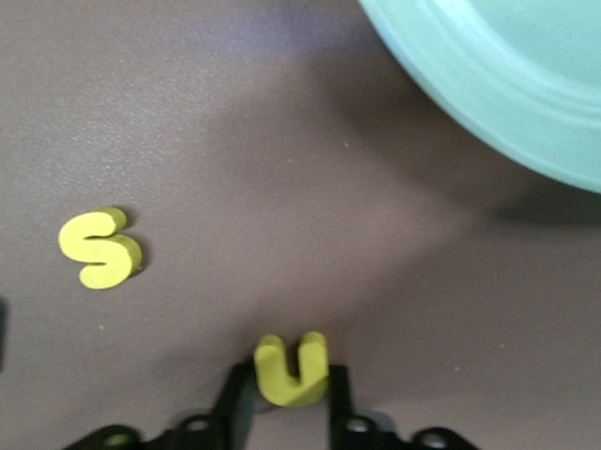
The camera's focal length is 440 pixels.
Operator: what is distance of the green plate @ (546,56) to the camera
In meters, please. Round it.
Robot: 0.12 m
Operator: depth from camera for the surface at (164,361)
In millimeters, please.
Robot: 156 mm
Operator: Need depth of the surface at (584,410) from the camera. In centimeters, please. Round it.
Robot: 15 cm
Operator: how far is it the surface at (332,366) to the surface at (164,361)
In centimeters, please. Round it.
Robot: 6 cm
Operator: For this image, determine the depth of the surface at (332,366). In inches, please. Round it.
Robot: 6 in
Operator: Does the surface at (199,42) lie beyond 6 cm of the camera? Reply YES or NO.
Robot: YES
